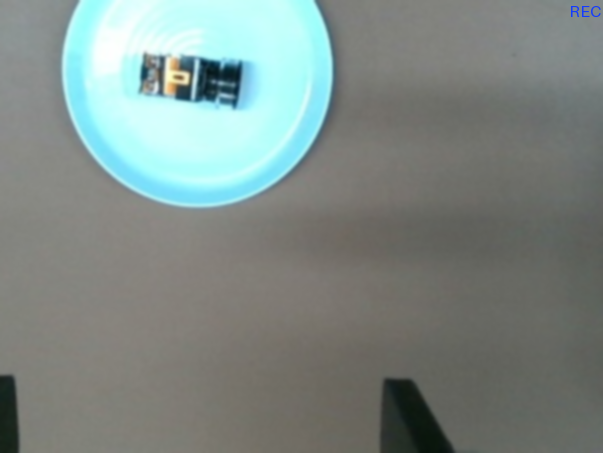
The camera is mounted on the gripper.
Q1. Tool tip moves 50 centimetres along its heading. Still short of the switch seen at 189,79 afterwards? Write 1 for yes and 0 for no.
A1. 0

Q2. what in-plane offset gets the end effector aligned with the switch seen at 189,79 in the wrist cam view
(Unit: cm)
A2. Left by 2.2 centimetres; up by 10.5 centimetres.

